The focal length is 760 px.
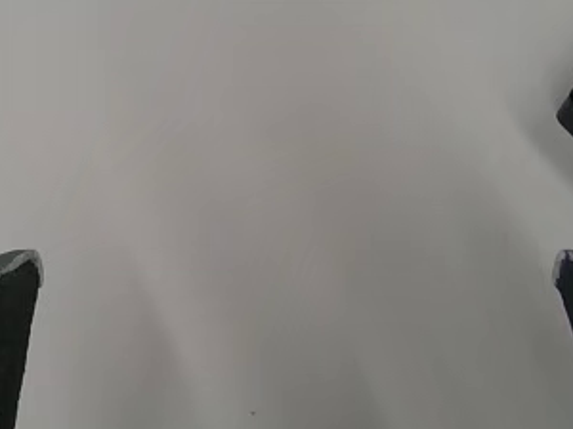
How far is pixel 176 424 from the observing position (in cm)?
13.8

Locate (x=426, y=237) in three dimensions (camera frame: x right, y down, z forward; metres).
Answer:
(0.027, 0.004, 0.149)

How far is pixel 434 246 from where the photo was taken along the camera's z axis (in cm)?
14.8

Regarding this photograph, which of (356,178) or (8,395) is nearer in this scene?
(8,395)

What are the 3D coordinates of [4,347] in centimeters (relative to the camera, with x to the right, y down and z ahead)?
(-3.2, 1.5, 8.4)

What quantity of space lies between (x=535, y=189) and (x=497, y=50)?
33 mm

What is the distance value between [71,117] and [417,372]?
0.09m

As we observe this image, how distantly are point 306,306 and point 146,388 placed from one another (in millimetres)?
34

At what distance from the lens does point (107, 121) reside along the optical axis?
15.9cm

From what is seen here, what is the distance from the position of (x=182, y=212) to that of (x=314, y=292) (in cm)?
3.1

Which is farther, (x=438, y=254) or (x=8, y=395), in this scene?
(x=438, y=254)

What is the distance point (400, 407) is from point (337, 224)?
37mm

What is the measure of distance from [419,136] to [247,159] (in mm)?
36

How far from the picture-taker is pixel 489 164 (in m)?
0.15

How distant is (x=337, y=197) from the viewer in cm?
15.2

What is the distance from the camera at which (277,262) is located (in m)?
0.15

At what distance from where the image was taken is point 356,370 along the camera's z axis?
14.1cm

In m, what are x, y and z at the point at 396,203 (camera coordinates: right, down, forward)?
(0.022, -0.002, 0.152)

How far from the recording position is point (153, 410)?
5.45 inches

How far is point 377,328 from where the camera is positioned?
14.3cm
